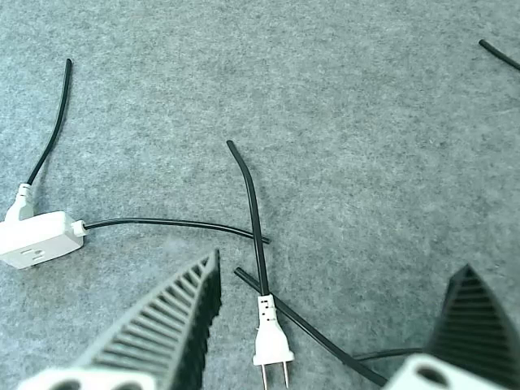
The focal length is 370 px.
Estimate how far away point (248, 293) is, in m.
0.238
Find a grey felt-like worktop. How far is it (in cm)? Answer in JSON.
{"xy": [366, 97], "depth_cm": 29.0}
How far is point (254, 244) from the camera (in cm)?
23.8
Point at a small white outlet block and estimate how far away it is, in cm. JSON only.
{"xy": [32, 239], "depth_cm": 23.1}
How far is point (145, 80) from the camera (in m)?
0.311
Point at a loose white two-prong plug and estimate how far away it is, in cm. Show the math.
Position in the image: (271, 345)
Edge pixels: (255, 348), (286, 337)
Apparent size = √((286 − 255)² + (348 − 337)²) = 33 px
Actual size ≈ 1.9 cm
Depth = focal length × actual size / apparent size = 370 × 1.9 / 33 = 21.3 cm
